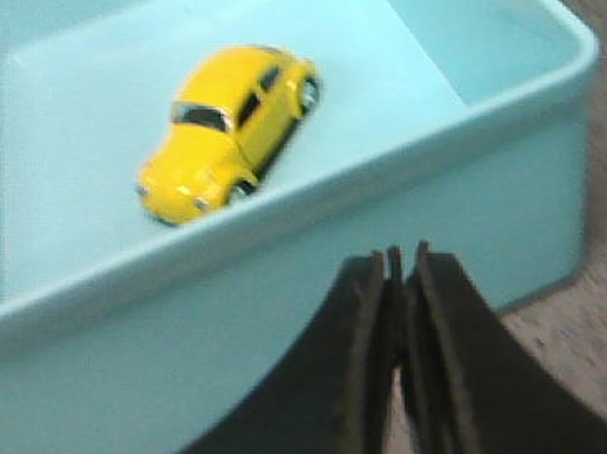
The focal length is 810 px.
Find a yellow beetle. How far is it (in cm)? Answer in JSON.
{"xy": [236, 111], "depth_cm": 34.9}
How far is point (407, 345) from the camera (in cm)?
11.6
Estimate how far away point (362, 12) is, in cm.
44.8
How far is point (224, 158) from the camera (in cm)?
34.4
